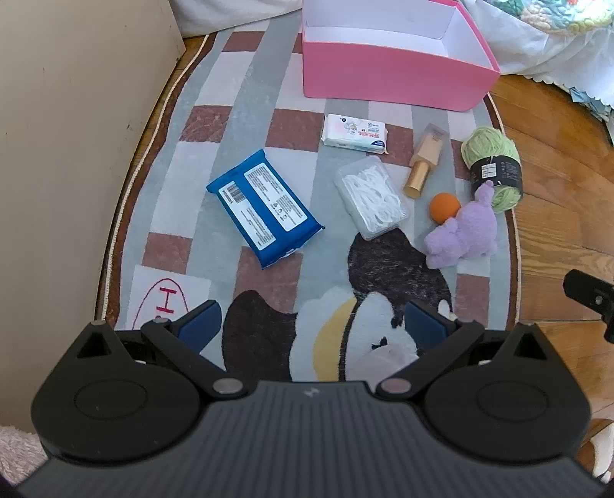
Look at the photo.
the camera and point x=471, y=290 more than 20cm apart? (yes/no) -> yes
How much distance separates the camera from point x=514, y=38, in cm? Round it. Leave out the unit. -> 33
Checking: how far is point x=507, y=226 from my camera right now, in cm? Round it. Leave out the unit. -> 34
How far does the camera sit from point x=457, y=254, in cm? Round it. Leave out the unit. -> 29
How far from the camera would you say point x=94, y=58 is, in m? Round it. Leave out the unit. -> 0.21
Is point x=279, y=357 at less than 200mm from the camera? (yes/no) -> no
